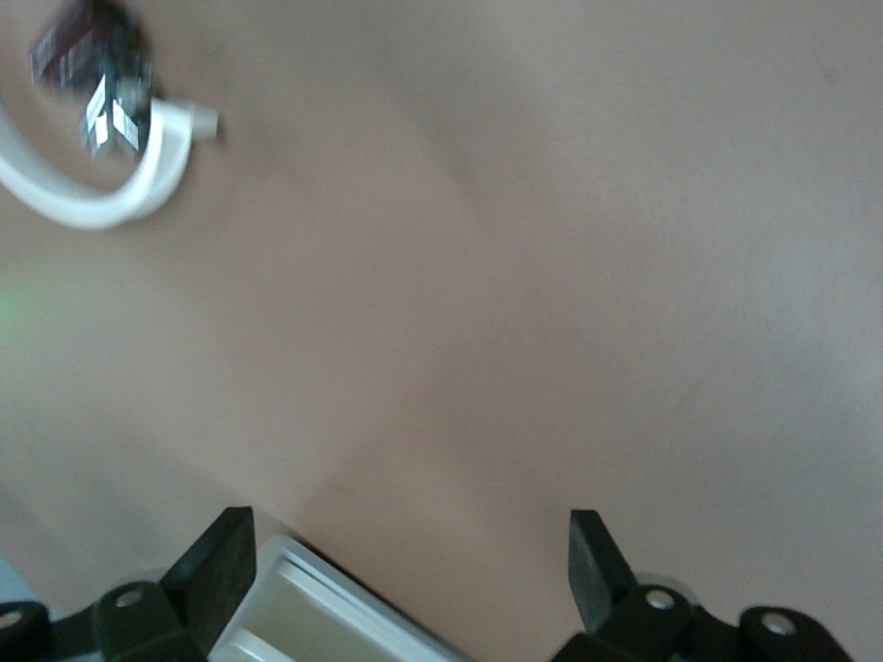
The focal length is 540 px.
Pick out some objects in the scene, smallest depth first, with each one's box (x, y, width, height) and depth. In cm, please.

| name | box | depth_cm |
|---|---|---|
| white curved hook | [0, 99, 218, 131] | 29.9 |
| white plastic tray | [210, 538, 258, 124] | 44.7 |

